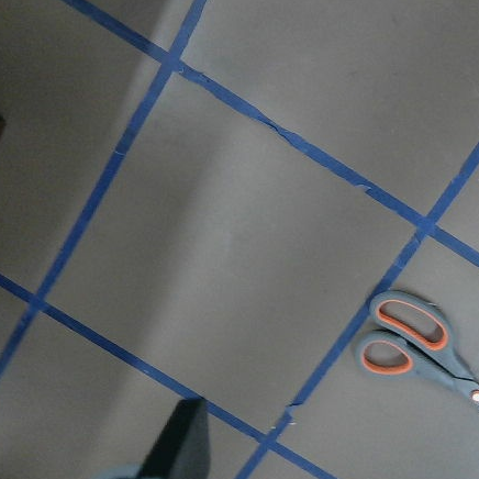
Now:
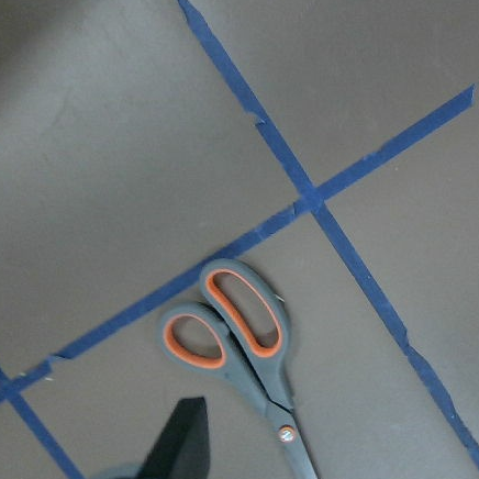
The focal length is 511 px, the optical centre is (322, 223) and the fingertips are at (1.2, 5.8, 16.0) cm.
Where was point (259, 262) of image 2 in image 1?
[407, 285]
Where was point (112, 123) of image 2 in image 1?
[267, 232]
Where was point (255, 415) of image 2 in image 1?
[448, 392]
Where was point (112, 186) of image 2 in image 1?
[284, 275]
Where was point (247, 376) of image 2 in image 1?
[432, 367]
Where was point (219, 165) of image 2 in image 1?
[351, 230]
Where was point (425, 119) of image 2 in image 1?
out of view
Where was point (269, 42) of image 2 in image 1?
[352, 132]
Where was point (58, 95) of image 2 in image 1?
[224, 228]
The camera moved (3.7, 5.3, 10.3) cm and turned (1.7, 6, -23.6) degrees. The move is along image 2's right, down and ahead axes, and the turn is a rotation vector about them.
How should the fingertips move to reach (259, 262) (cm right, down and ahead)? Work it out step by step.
Match in image 1: (407, 285)
Lens distortion: small
Corrected for the turn = (407, 285) rotated by (-1.7, -6, 23.6) degrees = (320, 317)
Parallax in x = 320 - 259 = 61 px
Pixels from centre = 320 - 322 = -2 px
Depth = (focal length * move right - pixels from centre * move ahead) / parallax = (511 * 3.7 - (-2) * 10.3) / 61 = (1890.7 - (-20.6)) / 61 = 1911.3 / 61 = 31.3 cm
Right of the camera = (x - centre x) * depth / focal length = (259 - 322) * 31.3 / 511 = -3.9 cm
Down from the camera = (y - centre y) * depth / focal length = (262 - 223) * 31.3 / 511 = 2.4 cm
From the fingertips = (right, down, depth) - fingertips = (-3.9, 2.4, 31.3) - (1.2, 5.8, 16.0) = (-5.1, -3.4, 15.3) cm
Would the fingertips close on that exact spot? no
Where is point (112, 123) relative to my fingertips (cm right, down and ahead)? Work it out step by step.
Match in image 1: (267, 232)
Lens distortion: small
Corrected for the turn = (267, 232) rotated by (-1.7, -6, 23.6) degrees = (211, 213)
Parallax in x = 211 - 112 = 99 px
Pixels from centre = 211 - 322 = -111 px
Depth = (focal length * move right - pixels from centre * move ahead) / parallax = (511 * 3.7 - (-111) * 10.3) / 99 = (1890.7 - (-1143.3)) / 99 = 3034 / 99 = 30.6 cm
Right of the camera = (x - centre x) * depth / focal length = (112 - 322) * 30.6 / 511 = -12.6 cm
Down from the camera = (y - centre y) * depth / focal length = (123 - 223) * 30.6 / 511 = -6.0 cm
From the fingertips = (right, down, depth) - fingertips = (-12.6, -6.0, 30.6) - (1.2, 5.8, 16.0) = (-13.8, -11.8, 14.6) cm
Would the fingertips close on that exact spot? no
